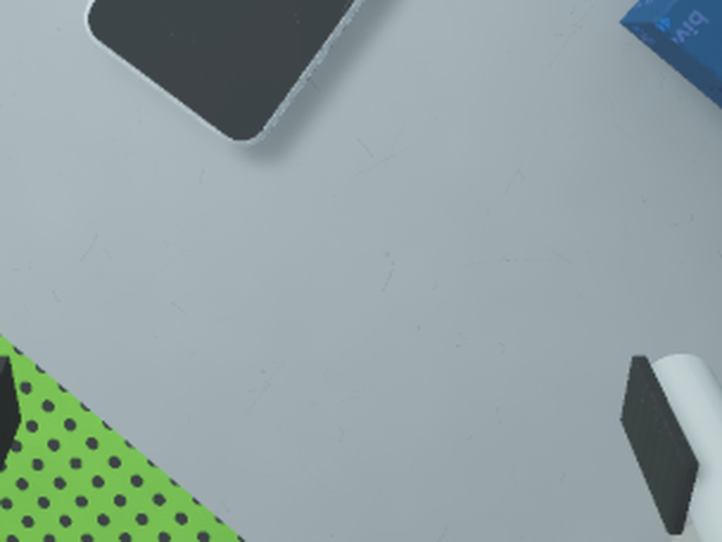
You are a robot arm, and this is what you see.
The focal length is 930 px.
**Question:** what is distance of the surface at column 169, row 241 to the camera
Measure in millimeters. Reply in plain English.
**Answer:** The surface at column 169, row 241 lies at roughly 332 mm from the camera.

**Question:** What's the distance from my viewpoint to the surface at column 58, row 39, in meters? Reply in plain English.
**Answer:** Measured from the camera, the surface at column 58, row 39 is 0.316 m away.

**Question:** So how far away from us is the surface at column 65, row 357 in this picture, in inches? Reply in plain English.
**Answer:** Measured from the camera, the surface at column 65, row 357 is 13.7 in away.

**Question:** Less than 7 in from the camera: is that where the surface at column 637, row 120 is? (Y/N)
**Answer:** N

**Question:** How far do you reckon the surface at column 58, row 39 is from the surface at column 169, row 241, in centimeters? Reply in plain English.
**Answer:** The actual distance between the surface at column 58, row 39 and the surface at column 169, row 241 is close to 8.2 cm.

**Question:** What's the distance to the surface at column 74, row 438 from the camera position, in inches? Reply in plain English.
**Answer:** In this image, the depth of the surface at column 74, row 438 is roughly 14.0 in.

